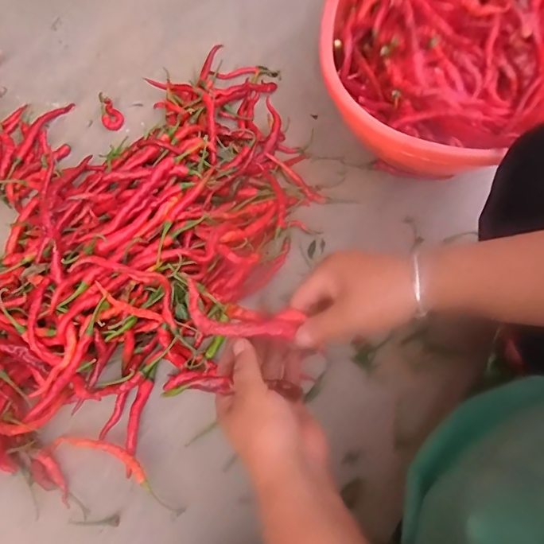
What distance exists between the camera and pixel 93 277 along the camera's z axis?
491mm

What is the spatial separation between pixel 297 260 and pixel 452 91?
0.274 meters

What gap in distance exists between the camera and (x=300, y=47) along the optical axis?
2.530 feet

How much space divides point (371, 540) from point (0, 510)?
15.21 inches

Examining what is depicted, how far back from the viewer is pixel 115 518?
47.7 centimetres

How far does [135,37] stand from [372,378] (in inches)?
27.23

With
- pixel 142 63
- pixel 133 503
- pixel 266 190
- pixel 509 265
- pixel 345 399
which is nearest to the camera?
pixel 509 265

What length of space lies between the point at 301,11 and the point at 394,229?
1.506ft

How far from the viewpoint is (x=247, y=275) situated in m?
0.571

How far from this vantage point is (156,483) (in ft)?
1.577

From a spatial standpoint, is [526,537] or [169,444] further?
[169,444]

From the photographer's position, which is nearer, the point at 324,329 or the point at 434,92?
the point at 324,329

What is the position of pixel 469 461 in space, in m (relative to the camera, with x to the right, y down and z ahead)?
(0.150, 0.144, 0.347)

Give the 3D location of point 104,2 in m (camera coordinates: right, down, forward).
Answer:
(-0.299, -0.481, 0.819)

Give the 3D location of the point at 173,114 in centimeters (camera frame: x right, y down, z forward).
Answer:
(-14.6, -23.4, 68.2)

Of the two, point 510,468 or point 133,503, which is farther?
point 133,503

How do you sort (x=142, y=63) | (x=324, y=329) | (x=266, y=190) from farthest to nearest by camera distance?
(x=142, y=63), (x=266, y=190), (x=324, y=329)

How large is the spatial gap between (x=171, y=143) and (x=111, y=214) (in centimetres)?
12.2

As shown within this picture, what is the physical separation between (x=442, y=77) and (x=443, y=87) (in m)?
0.017

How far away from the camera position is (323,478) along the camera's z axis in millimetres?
304

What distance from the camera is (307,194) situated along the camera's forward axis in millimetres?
642

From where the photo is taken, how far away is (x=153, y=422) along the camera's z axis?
0.511 meters

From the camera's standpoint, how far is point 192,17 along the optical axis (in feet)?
2.678
